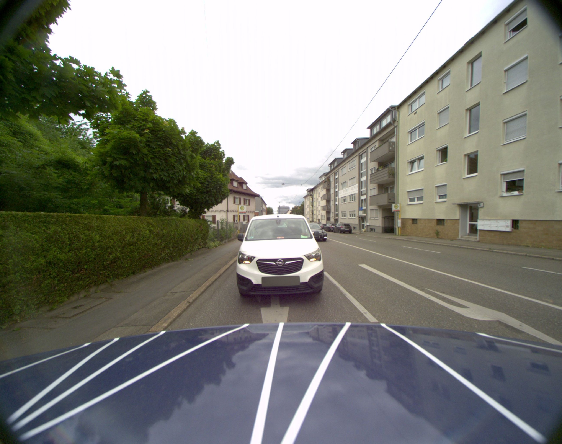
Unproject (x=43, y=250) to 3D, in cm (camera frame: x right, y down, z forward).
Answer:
(-378, 42, 313)

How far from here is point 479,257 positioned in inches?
351

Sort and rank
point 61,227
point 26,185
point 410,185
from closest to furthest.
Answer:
point 61,227, point 26,185, point 410,185

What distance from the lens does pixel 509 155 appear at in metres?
10.9

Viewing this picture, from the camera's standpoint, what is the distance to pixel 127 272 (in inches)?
194

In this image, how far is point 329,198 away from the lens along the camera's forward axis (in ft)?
152

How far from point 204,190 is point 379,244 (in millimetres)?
11796

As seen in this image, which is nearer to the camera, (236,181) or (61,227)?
(61,227)

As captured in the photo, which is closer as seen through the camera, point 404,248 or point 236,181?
point 404,248

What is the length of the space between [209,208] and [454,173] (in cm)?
1696

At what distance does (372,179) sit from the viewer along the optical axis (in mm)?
24486

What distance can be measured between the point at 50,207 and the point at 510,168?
71.1 feet

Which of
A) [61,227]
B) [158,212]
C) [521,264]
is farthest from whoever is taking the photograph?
[158,212]

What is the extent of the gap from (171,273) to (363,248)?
31.5 feet

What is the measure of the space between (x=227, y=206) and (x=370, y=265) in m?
24.9

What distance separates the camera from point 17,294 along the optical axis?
2.82 meters

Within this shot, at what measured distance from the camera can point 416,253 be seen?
32.4ft

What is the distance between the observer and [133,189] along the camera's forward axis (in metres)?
5.29

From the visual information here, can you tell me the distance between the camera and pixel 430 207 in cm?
1653

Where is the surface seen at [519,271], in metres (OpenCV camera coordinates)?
(7.45, 1.48, 6.18)

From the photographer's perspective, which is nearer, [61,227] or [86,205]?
[61,227]

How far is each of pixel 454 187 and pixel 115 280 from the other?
766 inches

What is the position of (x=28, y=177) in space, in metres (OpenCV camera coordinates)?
(-9.76, -1.79, 7.59)
